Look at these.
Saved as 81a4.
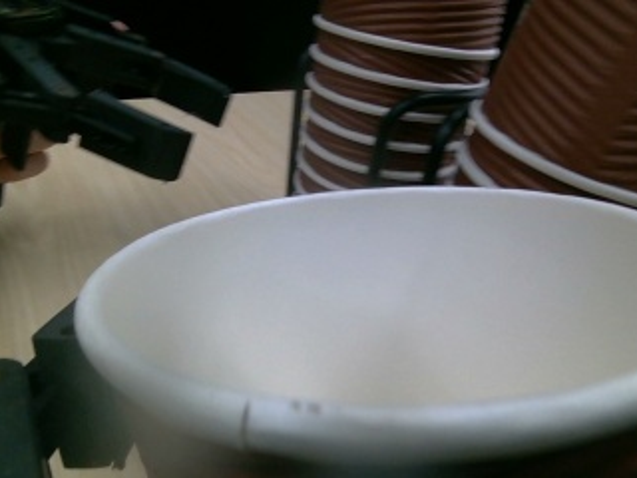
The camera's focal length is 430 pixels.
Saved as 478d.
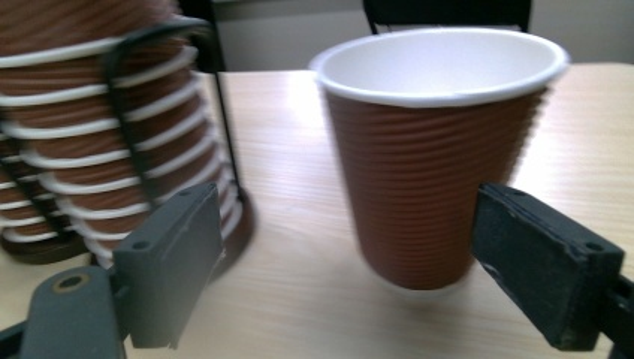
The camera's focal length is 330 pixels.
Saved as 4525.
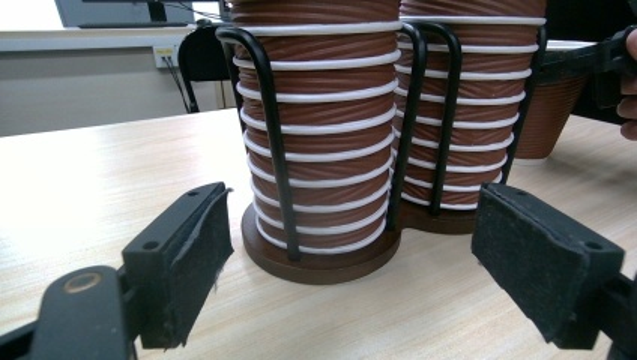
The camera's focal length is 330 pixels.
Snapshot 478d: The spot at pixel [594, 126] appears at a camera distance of 27 cm.
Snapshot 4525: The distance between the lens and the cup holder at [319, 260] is 18 cm.
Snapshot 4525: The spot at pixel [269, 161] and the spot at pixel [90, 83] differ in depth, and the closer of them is the spot at pixel [269, 161].
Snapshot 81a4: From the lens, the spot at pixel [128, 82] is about 23 cm away.
